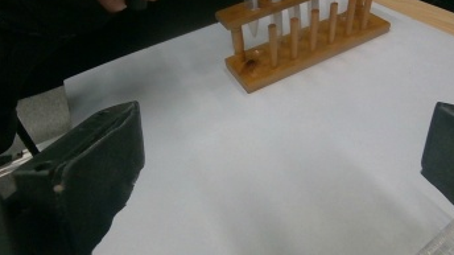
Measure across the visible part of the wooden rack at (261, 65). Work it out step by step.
Real span ≈ 19.2 cm
Edges: (235, 51), (369, 5)
Apparent span = √((369 − 235)² + (51 − 5)²) = 142 px
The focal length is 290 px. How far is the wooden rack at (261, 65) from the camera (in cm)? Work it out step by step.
Distance = focal length × real span / apparent span = 290 × 19.2 / 142 = 39.2 cm
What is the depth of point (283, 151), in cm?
29.1
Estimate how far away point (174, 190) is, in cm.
26.9
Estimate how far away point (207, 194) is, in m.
0.26
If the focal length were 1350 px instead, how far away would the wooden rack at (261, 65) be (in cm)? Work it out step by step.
Distance = focal length × real span / apparent span = 1350 × 19.2 / 142 = 182.5 cm
